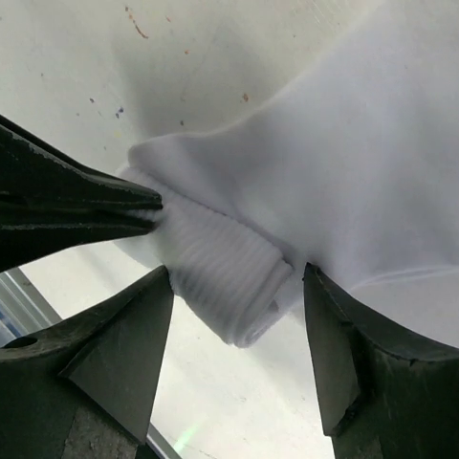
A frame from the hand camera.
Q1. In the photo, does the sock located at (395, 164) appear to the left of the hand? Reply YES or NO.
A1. NO

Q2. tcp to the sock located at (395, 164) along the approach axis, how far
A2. approx. 1.2 centimeters

